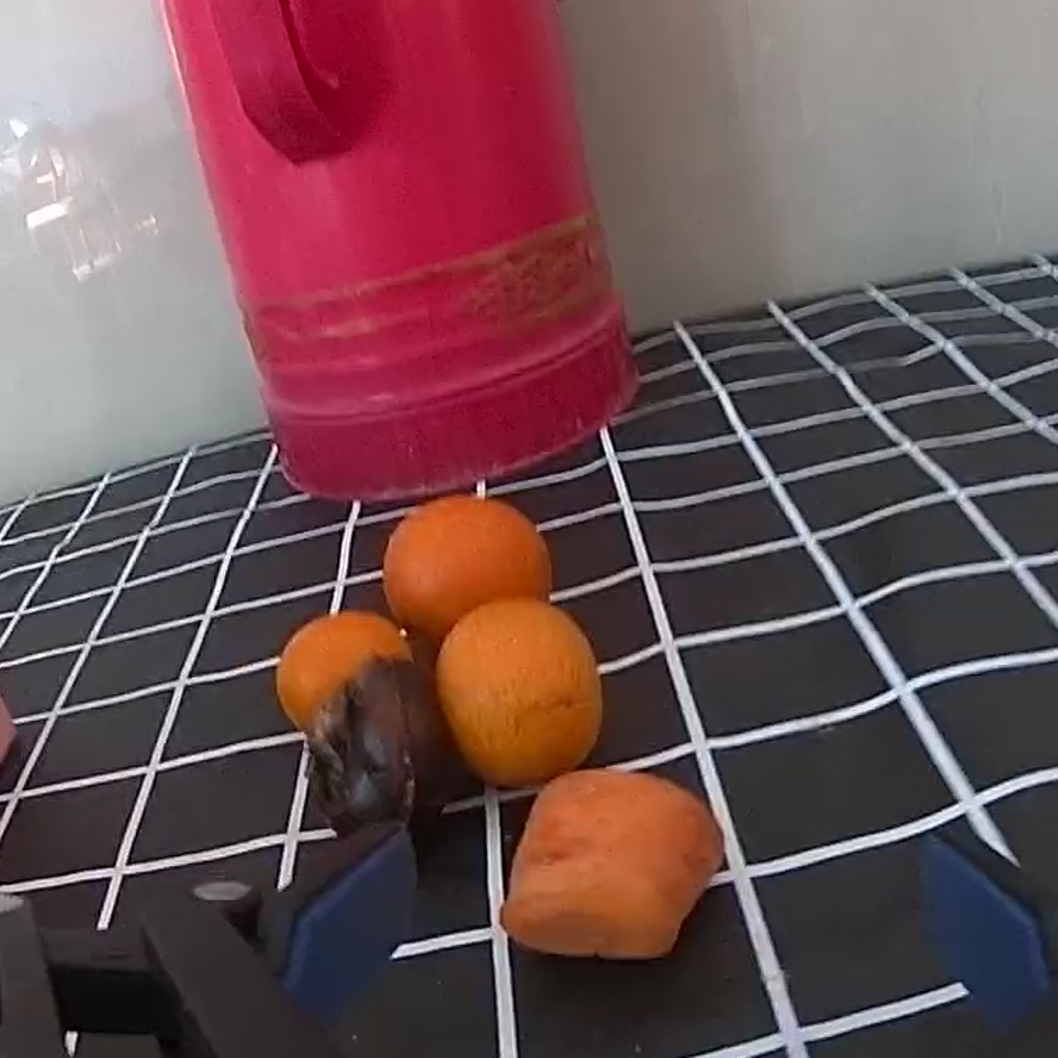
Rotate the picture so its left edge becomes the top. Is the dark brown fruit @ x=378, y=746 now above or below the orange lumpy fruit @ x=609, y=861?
above
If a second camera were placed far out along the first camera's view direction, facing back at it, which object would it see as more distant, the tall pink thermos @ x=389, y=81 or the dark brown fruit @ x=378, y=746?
the dark brown fruit
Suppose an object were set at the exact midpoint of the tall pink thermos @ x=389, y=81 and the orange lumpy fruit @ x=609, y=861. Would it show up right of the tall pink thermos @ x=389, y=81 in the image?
yes
